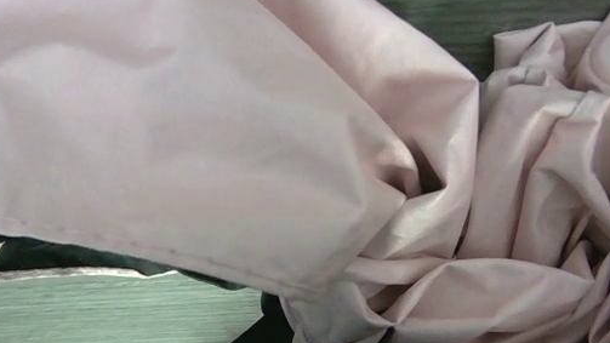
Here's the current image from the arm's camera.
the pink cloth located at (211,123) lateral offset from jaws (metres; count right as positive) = -0.012
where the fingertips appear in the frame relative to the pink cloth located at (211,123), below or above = below
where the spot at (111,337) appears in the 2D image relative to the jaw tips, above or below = below
